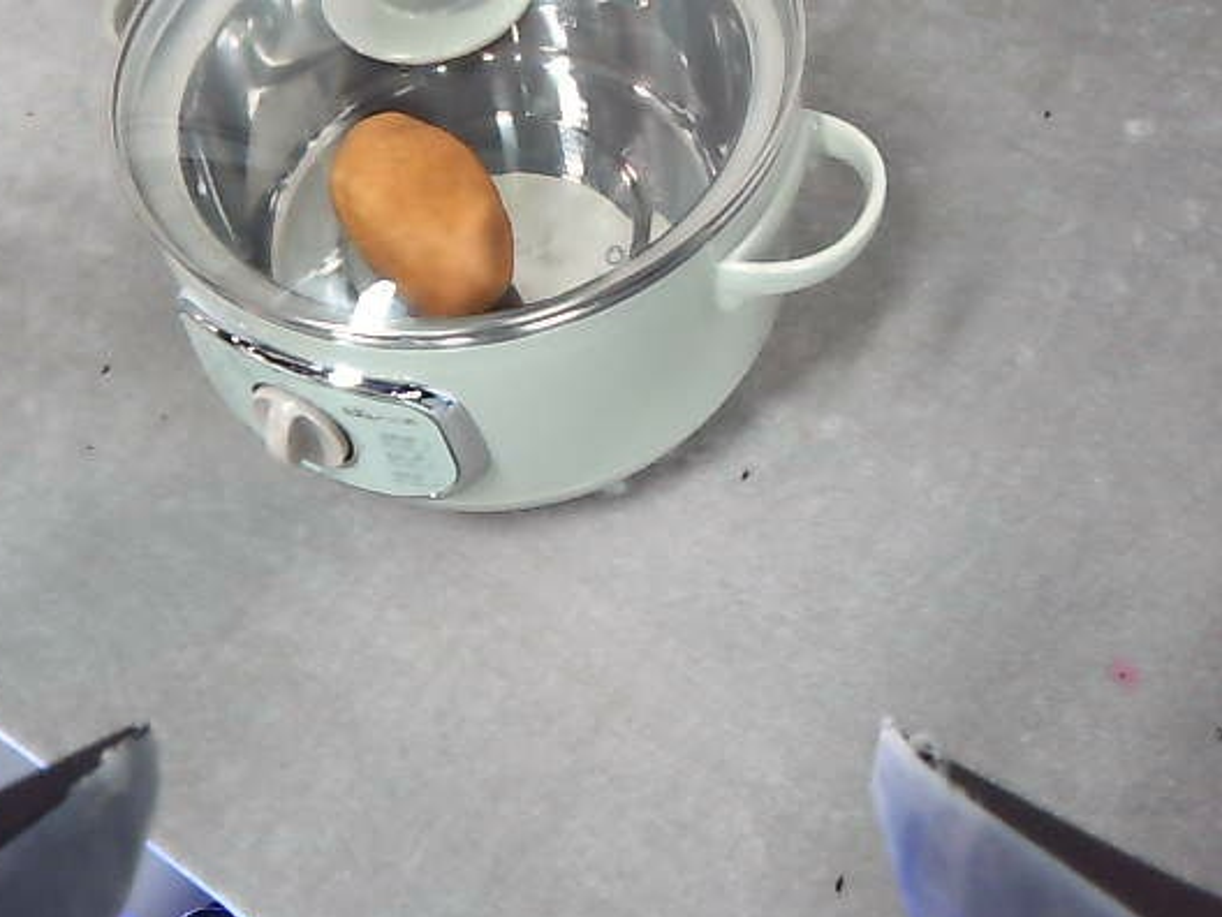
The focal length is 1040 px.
(1) How much length does the potato have (m)? Reply in plain English.
Solution: Along its longest axis, the potato measures 0.08m.
